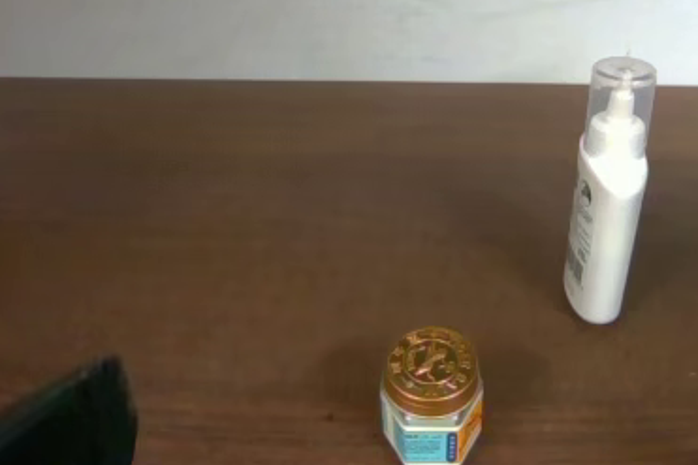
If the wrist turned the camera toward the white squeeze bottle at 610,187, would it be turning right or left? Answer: right
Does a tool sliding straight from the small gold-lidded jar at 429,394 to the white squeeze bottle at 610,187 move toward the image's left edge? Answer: no
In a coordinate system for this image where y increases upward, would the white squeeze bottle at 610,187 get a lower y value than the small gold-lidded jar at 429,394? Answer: no
